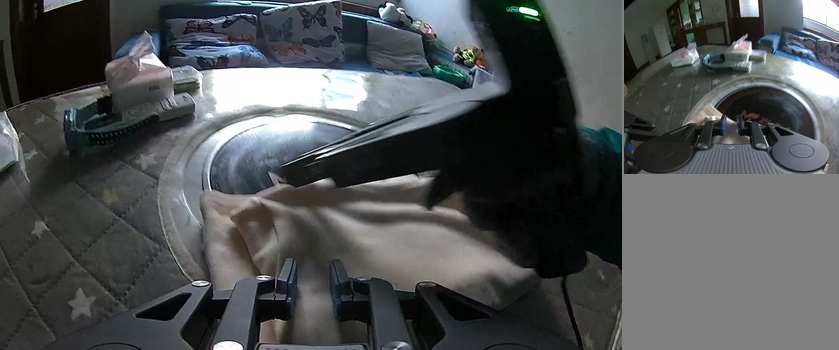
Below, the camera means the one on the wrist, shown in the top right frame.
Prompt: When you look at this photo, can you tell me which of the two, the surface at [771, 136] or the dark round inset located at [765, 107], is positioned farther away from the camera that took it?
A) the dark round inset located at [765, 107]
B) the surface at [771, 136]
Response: A

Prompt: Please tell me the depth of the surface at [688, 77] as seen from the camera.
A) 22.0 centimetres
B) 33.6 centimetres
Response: B

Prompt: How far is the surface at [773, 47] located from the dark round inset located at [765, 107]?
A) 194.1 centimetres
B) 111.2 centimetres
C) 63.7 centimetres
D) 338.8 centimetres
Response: B

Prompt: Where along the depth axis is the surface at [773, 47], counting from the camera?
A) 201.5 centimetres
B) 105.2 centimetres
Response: B

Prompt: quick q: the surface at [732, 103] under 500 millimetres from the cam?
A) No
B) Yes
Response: B

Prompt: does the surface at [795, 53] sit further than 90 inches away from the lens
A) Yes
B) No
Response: B

